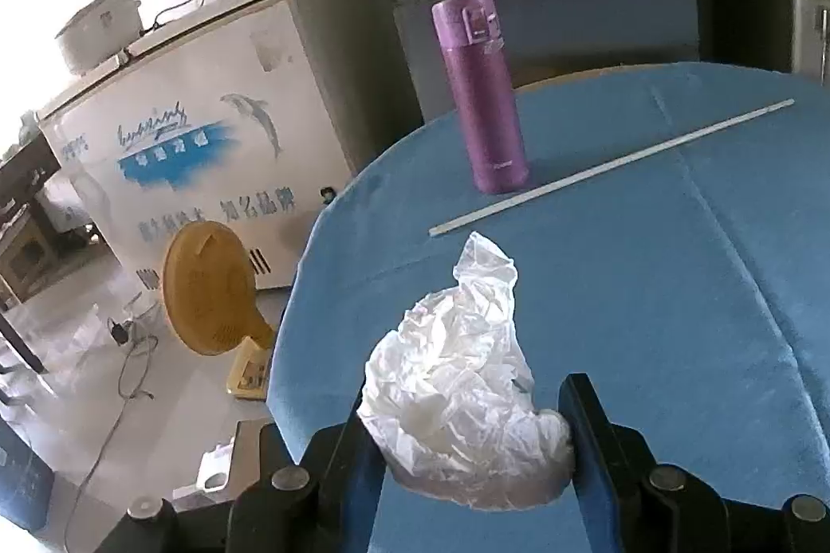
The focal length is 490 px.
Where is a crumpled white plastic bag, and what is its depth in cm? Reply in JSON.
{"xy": [464, 391], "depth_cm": 9.4}
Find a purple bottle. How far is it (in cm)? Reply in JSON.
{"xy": [484, 96], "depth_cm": 48.2}
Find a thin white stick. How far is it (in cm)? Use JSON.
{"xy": [614, 164], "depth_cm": 55.1}
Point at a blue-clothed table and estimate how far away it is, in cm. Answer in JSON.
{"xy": [751, 272], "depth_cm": 37.8}
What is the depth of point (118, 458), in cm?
108.5
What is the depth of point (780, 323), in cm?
33.0
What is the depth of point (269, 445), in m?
0.543
